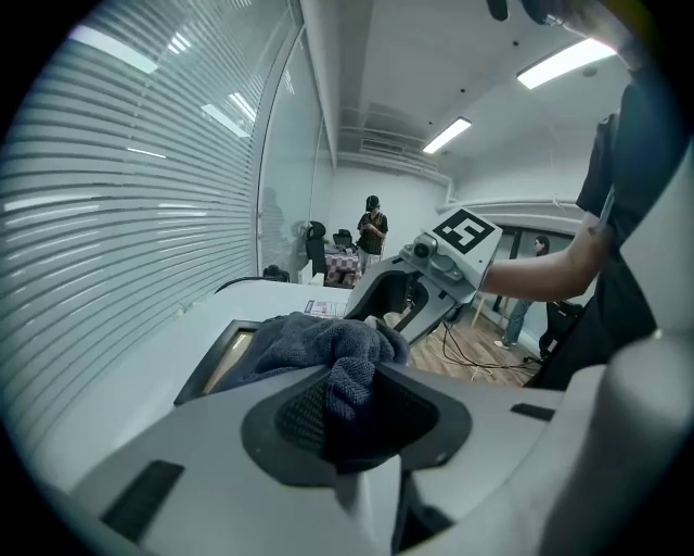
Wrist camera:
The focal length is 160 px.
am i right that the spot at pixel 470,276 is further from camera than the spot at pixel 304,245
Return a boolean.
False
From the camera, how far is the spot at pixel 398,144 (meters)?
2.74 m
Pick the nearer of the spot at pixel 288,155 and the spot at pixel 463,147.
The spot at pixel 288,155
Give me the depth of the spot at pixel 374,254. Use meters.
2.28 m
